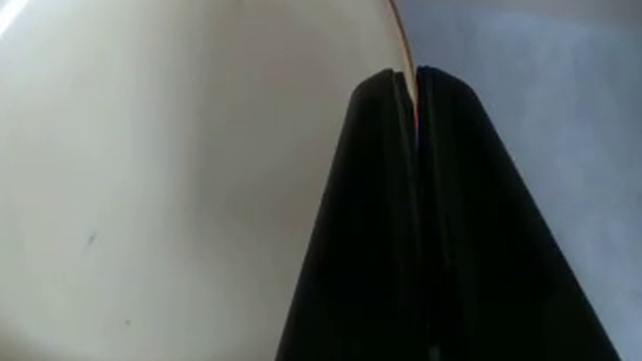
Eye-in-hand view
**Where along the depth axis is the spot at (70,5), counting from the camera?**
17.0cm

**Report the depth value at the spot at (155,112).**
16.8cm

**Distance, the plate at (110,153) to the spot at (155,112)?**
1.5cm

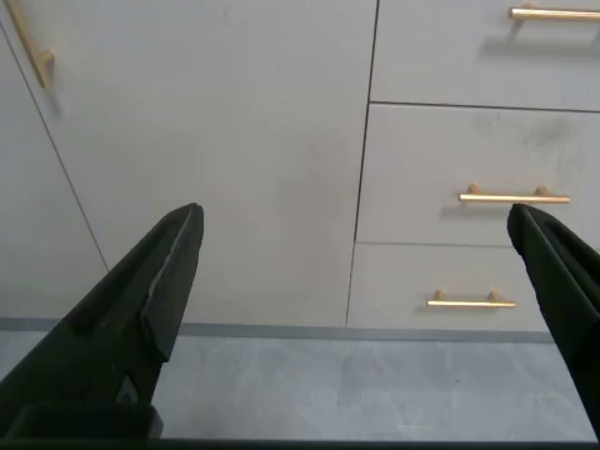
**Where along the depth axis is the drawers at (530,149), counting from the camera?**
50.4cm

**Report the depth value at the spot at (471,209).**
60.2cm

**Distance, the spot at (30,340) to the drawers at (530,149)?**
95.4cm

